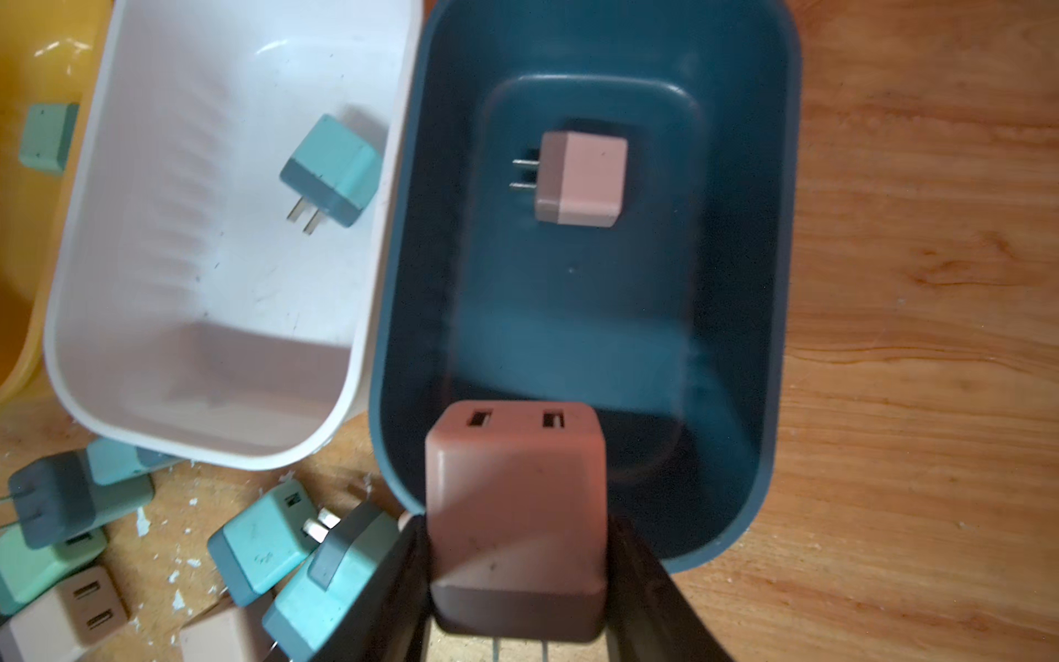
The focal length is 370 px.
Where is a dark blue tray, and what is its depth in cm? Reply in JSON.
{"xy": [739, 287], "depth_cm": 17.4}
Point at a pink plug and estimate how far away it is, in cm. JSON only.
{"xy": [515, 505], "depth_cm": 7.5}
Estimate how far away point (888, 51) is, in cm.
21.3
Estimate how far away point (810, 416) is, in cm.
20.3
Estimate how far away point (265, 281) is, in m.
0.238
